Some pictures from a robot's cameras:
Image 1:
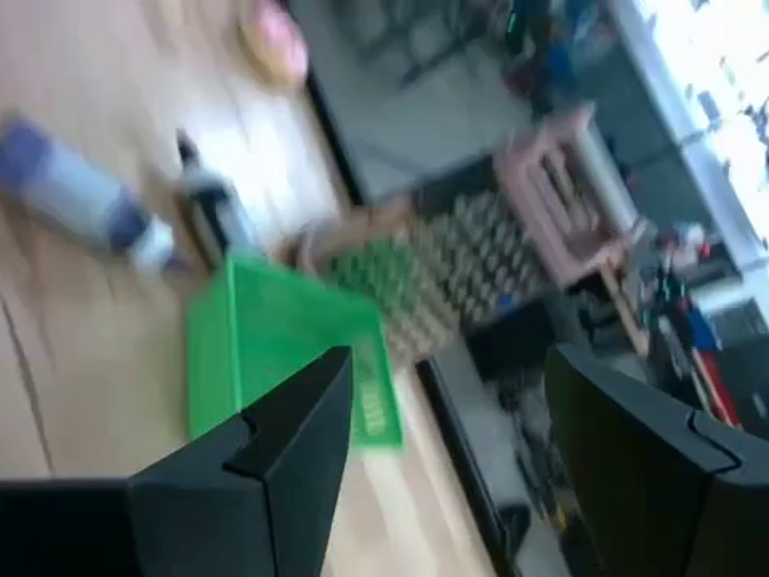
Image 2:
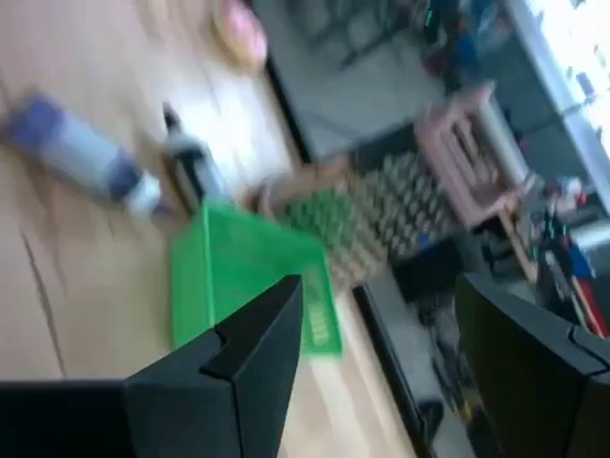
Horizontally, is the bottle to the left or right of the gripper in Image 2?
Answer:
Left.
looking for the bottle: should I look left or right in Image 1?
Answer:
Left.
